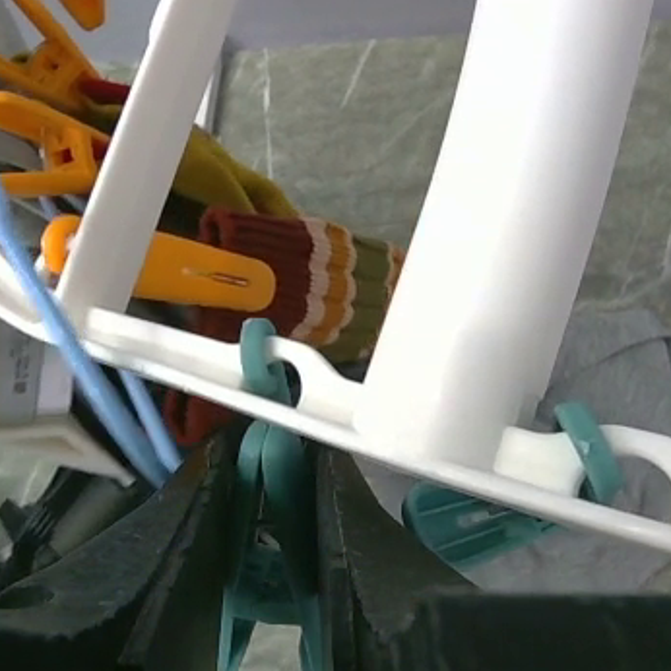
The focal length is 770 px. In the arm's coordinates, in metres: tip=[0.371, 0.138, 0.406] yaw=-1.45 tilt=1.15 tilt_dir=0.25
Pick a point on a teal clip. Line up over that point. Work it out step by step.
Teal clip: at (270, 588)
Spot straight below the gripper: (272, 455)
Offset right in the picture ≈ 0.001 m
Offset up in the picture ≈ -0.024 m
Picture right, in the arm's axes = (cos(yaw), sin(yaw)) = (cos(-1.45), sin(-1.45)) = (0.121, -0.993)
Picture up, in the arm's axes = (-sin(yaw), cos(yaw)) = (0.993, 0.121)
Move = offset right × picture right + offset up × picture up = 0.001 × (0.121, -0.993) + (-0.024) × (0.993, 0.121) = (-0.024, -0.004) m
New position = tip + move = (0.371, 0.138) + (-0.024, -0.004) = (0.347, 0.134) m
Distance to move = √((-0.024)² + (-0.004)²) = 0.024 m
Lined up to begin with (within 0.02 m)? 0.024 ≥ 0.02, so no
